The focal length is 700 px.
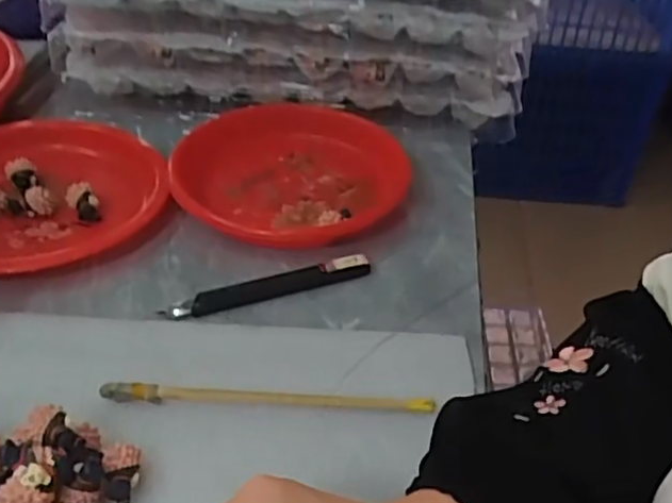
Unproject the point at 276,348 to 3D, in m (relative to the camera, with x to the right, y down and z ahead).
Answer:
(-0.036, 0.060, 0.434)

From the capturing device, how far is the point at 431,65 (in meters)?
0.613

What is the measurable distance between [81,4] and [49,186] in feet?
0.559

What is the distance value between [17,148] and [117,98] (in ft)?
0.377

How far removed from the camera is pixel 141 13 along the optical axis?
0.620 m

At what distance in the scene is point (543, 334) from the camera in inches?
49.04

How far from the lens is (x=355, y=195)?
56.6 centimetres

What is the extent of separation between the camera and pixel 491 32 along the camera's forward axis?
0.595m

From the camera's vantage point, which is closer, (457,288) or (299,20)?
(457,288)

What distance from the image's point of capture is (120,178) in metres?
0.566

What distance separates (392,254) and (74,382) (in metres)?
0.223

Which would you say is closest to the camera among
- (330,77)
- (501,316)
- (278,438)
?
(278,438)

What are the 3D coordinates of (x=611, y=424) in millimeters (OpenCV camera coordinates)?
(126, 79, 304)

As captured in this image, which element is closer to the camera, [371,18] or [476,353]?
[476,353]

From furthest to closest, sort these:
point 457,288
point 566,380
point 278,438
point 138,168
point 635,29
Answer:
point 635,29 > point 138,168 > point 457,288 > point 278,438 > point 566,380

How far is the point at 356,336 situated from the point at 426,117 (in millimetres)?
281

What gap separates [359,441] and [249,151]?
0.958ft

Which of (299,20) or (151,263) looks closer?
(151,263)

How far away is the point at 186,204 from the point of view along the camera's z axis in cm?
51.5

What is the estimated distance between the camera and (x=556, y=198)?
6.562ft

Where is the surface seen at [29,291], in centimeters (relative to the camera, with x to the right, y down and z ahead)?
(-19.7, 2.7, 47.4)

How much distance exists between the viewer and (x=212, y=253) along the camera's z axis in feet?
1.682

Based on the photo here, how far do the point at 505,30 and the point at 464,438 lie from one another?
400 mm
